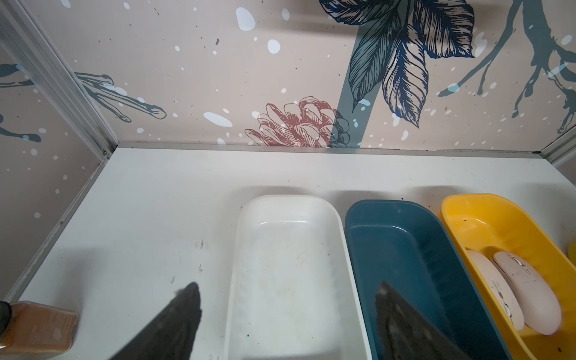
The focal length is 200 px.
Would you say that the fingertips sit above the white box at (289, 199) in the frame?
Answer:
no
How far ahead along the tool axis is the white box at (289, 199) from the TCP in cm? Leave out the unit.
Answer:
23.1
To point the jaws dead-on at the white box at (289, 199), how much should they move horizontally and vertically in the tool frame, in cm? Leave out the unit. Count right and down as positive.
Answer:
[0.6, 10.4]
